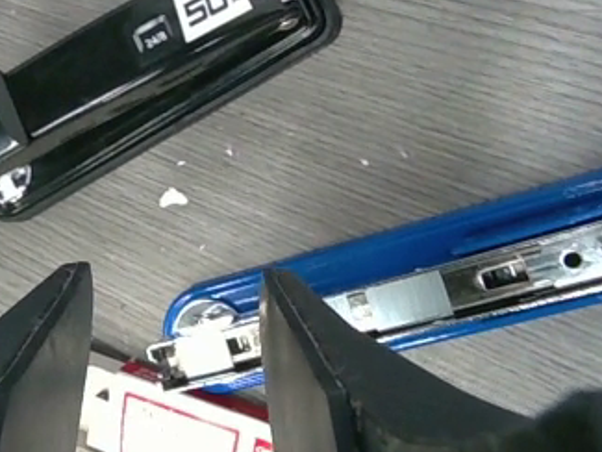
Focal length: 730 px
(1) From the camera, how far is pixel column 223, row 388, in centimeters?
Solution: 24.3 cm
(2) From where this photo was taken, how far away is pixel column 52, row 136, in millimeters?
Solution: 199 mm
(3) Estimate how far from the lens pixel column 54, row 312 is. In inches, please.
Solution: 4.3 in
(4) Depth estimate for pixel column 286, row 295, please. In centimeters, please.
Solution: 12.4 cm
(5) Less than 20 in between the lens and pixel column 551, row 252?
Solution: yep
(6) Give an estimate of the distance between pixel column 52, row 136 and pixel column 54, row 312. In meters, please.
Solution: 0.103 m
